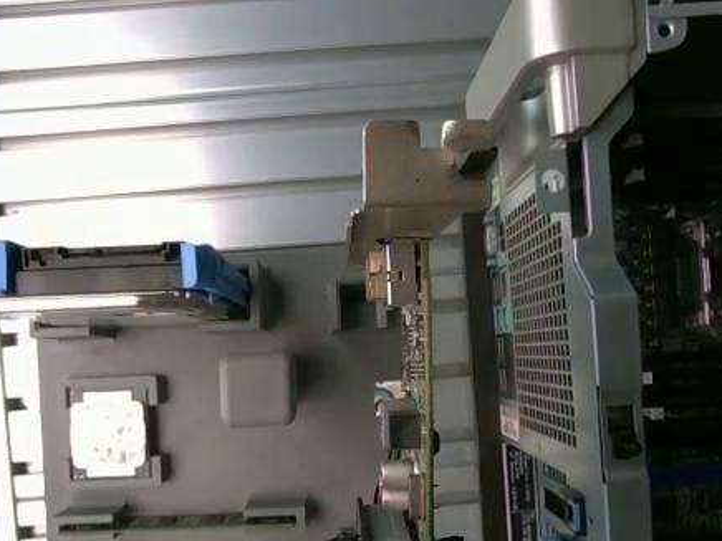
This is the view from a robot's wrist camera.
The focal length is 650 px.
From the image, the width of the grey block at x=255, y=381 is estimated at 1.1 inches.
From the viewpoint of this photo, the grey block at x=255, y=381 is 10.1 inches away.
